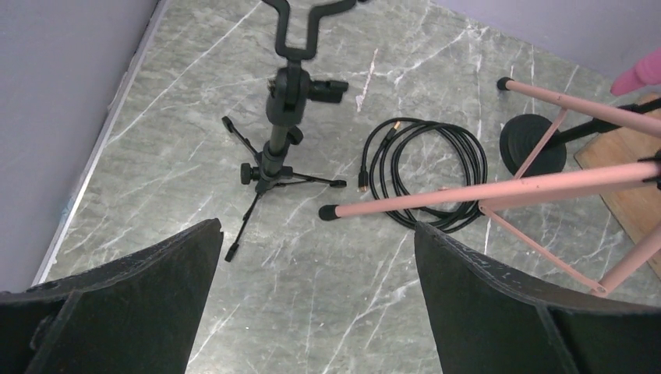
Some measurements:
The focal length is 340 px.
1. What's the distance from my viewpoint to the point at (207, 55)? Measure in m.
It's 0.430 m away.
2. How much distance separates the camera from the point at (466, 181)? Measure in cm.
Maybe 48.0 cm.
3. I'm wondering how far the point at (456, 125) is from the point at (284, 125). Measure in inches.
Looks like 15.0 in.
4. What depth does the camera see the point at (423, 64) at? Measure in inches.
19.6 in.
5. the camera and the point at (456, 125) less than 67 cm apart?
Yes.
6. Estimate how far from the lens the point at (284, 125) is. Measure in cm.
18.2 cm.
